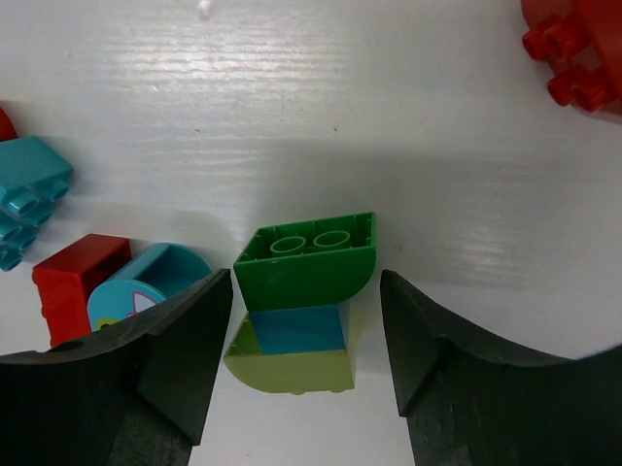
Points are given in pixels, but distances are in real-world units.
Question: Could you work out the distance between point 518,174 and point 65,66? Tell me briefly.
Answer: That's roughly 16.9 cm.

Question: Find the depth of point 432,364. Tell me briefly.
Answer: Roughly 8.0 cm.

Question: What's the length of the vector from point 368,187 to point 292,53? Tell me briefly.
Answer: Around 5.4 cm, point to point.

Question: please estimate depth for point 518,174
Tell me briefly.
Answer: Somewhere near 13.3 cm.

Question: What's the range from the camera to point 292,53? Tell me briefly.
Answer: Close to 12.8 cm.

Question: If I'm looking through this camera, how far away is point 368,187? Tell me briefly.
Answer: It's roughly 14.2 cm from the lens.

Question: Point 327,119 — depth? Tell me briefly.
Answer: That's 13.5 cm.

Question: Taking depth into account, what's the distance between point 432,364 and point 327,119? Tell me briefly.
Answer: Roughly 8.9 cm.

